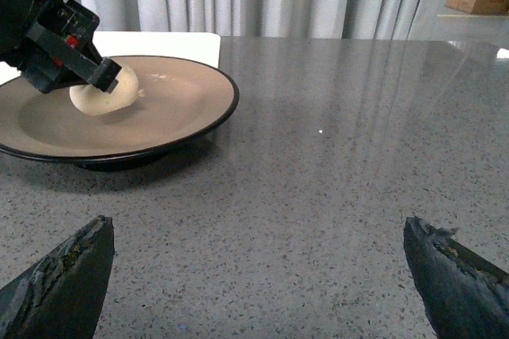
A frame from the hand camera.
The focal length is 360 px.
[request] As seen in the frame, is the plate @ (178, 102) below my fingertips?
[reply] no
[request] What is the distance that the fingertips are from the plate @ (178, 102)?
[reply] around 275mm
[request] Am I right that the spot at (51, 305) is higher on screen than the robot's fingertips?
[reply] no
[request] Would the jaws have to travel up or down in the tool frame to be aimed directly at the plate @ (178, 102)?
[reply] down
